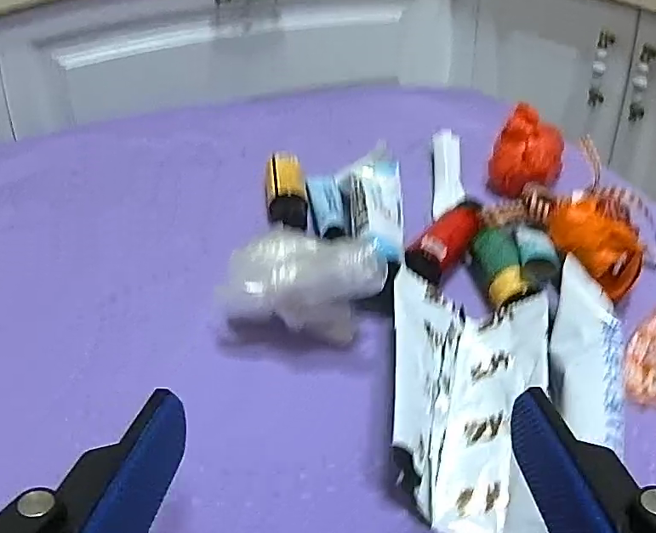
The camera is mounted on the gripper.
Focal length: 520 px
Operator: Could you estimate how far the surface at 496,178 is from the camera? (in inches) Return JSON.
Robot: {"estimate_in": 12.9}
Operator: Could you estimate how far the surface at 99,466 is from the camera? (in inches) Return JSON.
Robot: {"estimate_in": 3.3}
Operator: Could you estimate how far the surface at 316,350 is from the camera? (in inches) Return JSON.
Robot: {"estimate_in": 8.9}
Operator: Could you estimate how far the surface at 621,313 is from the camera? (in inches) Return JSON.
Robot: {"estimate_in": 9.4}
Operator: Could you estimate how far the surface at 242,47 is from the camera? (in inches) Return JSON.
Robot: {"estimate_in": 30.6}
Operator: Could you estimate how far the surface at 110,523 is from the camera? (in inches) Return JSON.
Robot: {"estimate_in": 2.9}
